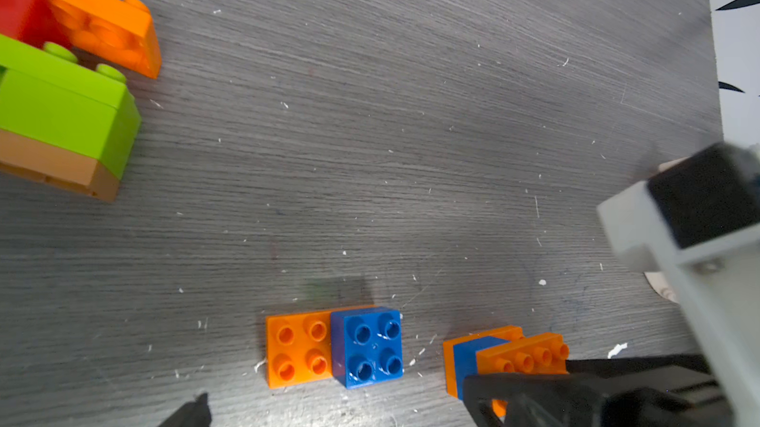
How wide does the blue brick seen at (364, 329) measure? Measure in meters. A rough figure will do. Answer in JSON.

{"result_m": 0.03}

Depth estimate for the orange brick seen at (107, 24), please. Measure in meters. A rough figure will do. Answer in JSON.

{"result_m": 0.12}

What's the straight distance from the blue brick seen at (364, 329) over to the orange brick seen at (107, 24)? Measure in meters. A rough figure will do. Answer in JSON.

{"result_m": 0.16}

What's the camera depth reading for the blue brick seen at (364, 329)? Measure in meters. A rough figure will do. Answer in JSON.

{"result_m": 0.15}

